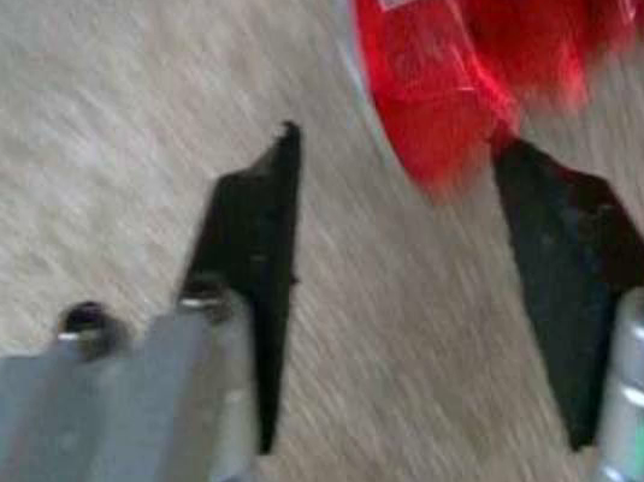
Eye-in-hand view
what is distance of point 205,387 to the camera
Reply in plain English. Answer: Its depth is about 3.0 inches.
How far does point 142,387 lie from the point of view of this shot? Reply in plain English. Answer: Approximately 2.8 inches.
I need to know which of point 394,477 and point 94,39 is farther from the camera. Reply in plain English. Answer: The more distant is point 94,39.
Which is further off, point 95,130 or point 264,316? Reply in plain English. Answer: It's point 95,130.
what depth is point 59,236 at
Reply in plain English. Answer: 7.9 inches, roughly.
